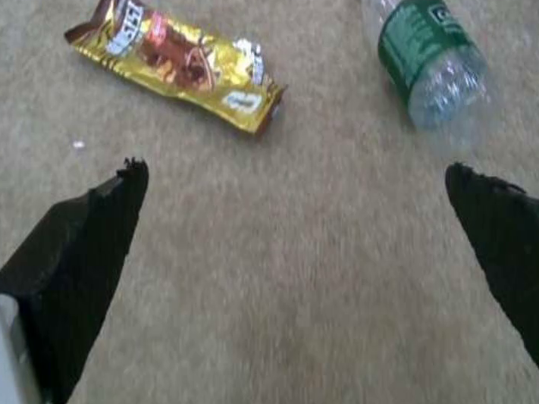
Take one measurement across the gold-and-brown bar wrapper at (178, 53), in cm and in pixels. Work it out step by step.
Real size: about 7.0 cm
Edge pixels: (160, 94), (191, 25)
Apparent size = sqrt((191 - 160)^2 + (94 - 25)^2) = 76 px
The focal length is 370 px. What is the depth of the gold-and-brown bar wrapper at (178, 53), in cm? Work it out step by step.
Distance = focal length * real size / apparent size = 370 * 7.0 / 76 = 34.1 cm
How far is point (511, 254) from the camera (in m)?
0.095
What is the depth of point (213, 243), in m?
0.264
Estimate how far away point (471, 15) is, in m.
0.357
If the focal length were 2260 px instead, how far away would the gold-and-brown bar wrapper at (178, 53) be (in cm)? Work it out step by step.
Distance = focal length * real size / apparent size = 2260 * 7.0 / 76 = 208.2 cm
